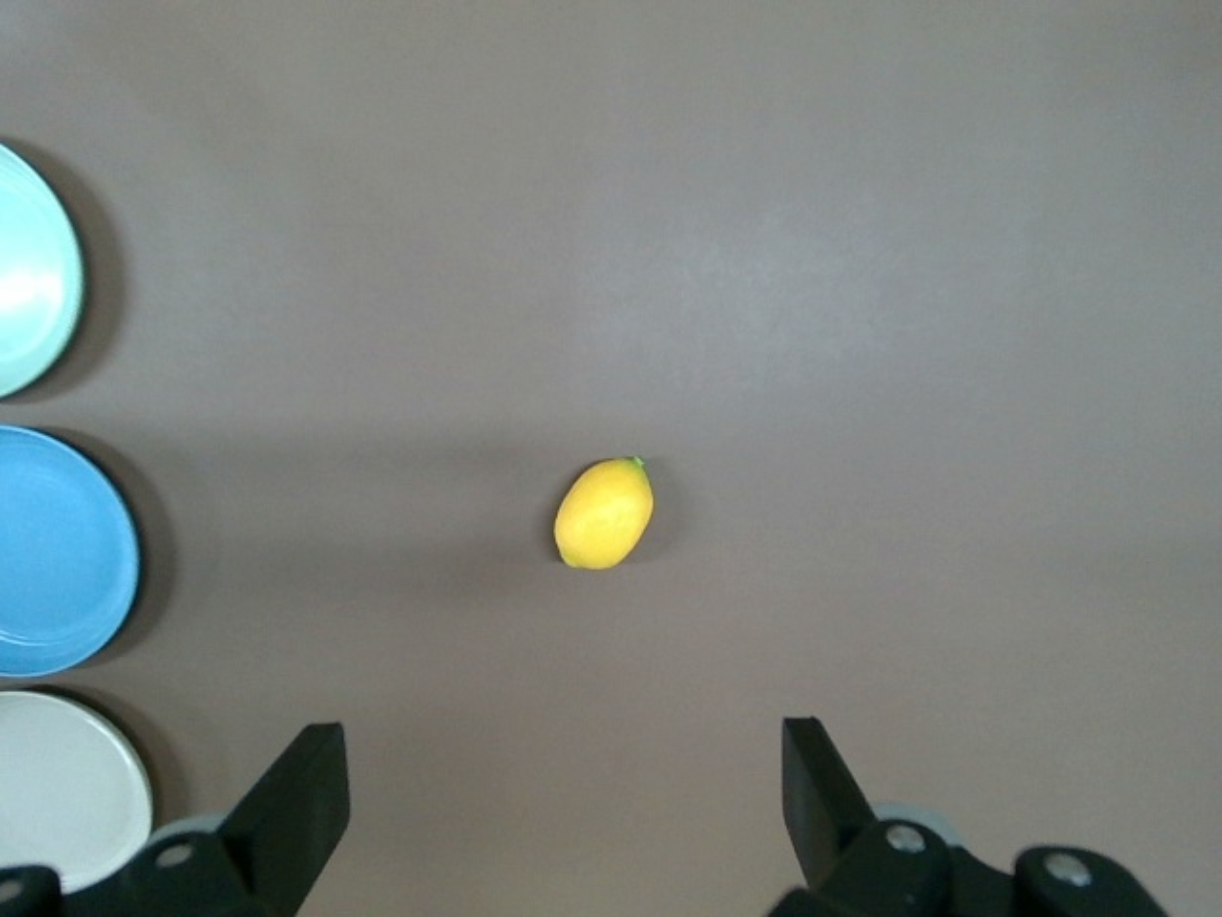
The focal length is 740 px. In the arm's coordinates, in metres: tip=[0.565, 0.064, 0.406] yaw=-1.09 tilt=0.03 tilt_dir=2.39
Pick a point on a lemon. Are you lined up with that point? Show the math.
Lemon: pixel (604, 514)
Where the gripper would land: (612, 480)
Error right in the image: about -0.006 m
Error up in the image: about -0.024 m
Image right, in the arm's axes = (cos(yaw), sin(yaw)) = (cos(-1.09), sin(-1.09)) = (0.462, -0.887)
Image up, in the arm's axes = (-sin(yaw), cos(yaw)) = (0.887, 0.462)
Move = error right * image right + error up * image up = -0.006 * (0.462, -0.887) + (-0.024) * (0.887, 0.462) = (-0.024, -0.006) m
Goal = tip + move = (0.565, 0.064) + (-0.024, -0.006) = (0.541, 0.058) m
Distance to move = sqrt((-0.024)^2 + (-0.006)^2) = 0.025 m
Lined up (within 0.02 m)? 0.025 >= 0.02, so no
